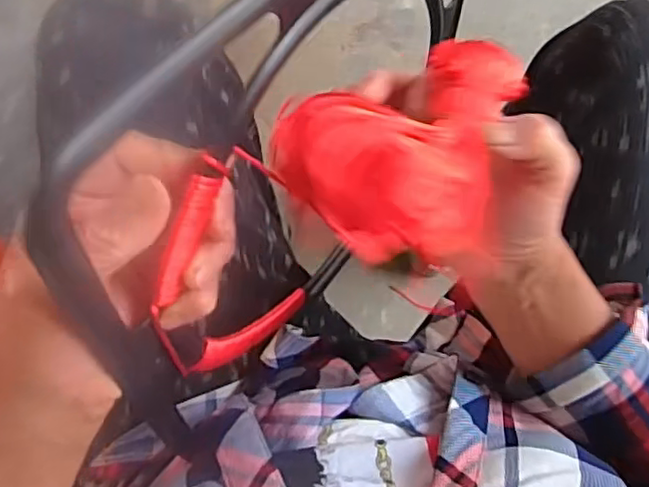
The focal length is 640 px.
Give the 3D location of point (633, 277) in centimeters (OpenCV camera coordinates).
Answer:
(21.8, 2.4, 42.8)

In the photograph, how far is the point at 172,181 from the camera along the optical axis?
0.27 meters

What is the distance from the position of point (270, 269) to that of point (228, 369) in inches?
3.19

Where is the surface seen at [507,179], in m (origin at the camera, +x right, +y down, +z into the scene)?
(0.101, -0.035, 0.335)

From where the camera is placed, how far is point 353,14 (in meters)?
0.88

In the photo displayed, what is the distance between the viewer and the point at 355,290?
2.888ft

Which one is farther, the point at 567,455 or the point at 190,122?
the point at 190,122

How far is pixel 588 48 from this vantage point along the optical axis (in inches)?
17.76

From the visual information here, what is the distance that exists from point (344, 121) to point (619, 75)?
0.27m

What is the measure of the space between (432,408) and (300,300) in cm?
12.1

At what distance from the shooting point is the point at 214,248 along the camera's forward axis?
29.8 cm

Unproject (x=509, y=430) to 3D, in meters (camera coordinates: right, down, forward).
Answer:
(0.112, 0.110, 0.384)

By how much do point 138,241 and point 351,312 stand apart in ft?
2.08

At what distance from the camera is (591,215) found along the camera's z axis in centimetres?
43.9

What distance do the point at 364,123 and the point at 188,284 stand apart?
0.350 feet

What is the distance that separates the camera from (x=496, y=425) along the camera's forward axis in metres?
0.39

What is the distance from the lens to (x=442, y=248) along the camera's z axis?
0.28 meters

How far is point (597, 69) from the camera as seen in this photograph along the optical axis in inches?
17.33

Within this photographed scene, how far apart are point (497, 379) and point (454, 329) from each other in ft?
0.20
